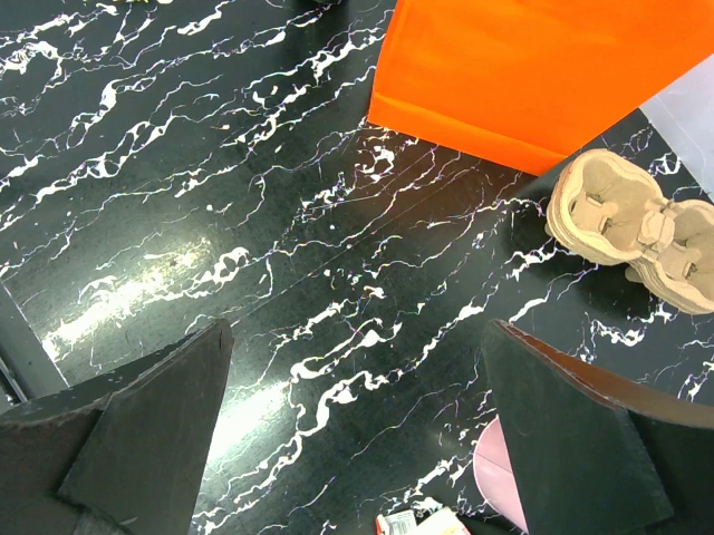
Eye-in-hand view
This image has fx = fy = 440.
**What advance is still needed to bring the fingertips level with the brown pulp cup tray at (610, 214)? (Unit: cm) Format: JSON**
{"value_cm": 27.7}

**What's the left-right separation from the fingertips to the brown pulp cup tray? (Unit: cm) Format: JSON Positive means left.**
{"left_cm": -27.9}

